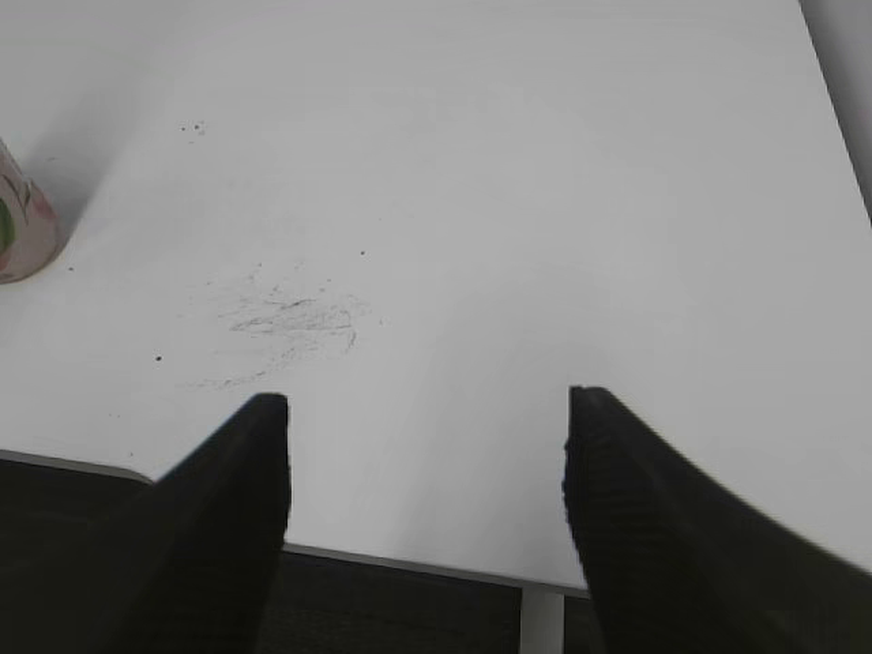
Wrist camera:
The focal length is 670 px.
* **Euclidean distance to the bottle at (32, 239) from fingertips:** 14.8 in
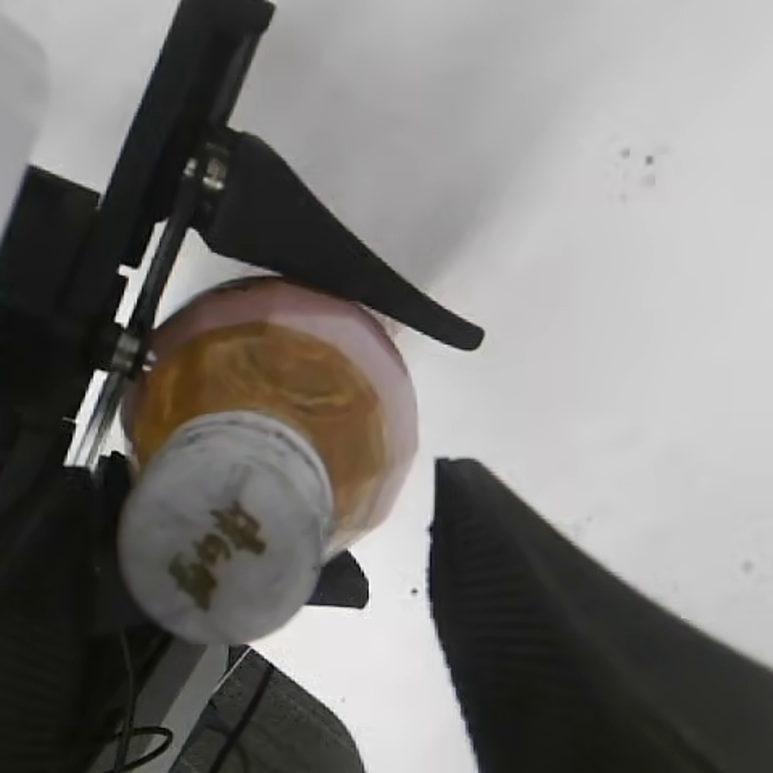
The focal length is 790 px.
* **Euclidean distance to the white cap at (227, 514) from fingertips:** 0.3 in
